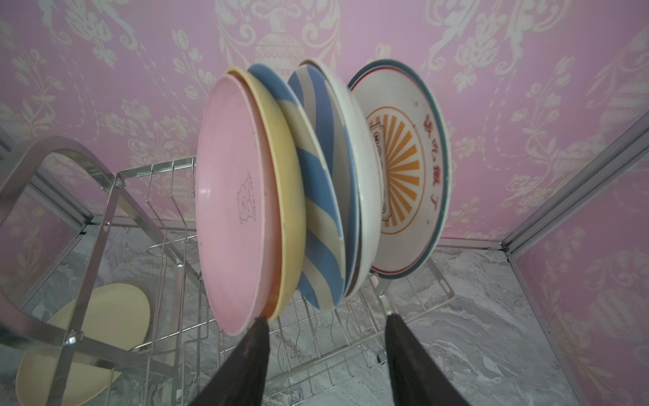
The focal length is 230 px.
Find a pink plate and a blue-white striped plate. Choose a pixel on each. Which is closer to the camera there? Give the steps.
Pink plate: pixel (237, 200), depth ≈ 23.3 cm
Blue-white striped plate: pixel (318, 293), depth ≈ 18.0 cm
Compare the depths: 18.0 < 23.3
Closer: blue-white striped plate
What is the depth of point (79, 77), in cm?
38.1
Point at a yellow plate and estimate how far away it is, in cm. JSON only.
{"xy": [278, 133], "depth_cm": 12.9}
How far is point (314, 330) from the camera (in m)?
0.473
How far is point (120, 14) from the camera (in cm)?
31.5
